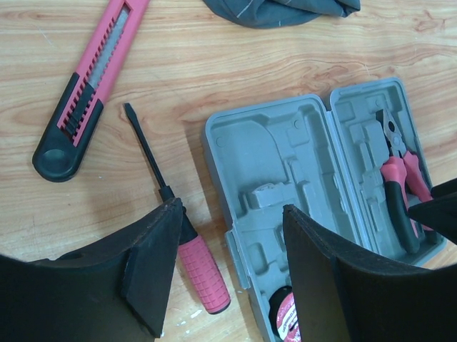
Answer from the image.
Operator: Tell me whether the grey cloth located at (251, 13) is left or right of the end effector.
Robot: Right
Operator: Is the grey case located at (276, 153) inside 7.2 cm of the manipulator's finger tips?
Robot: Nope
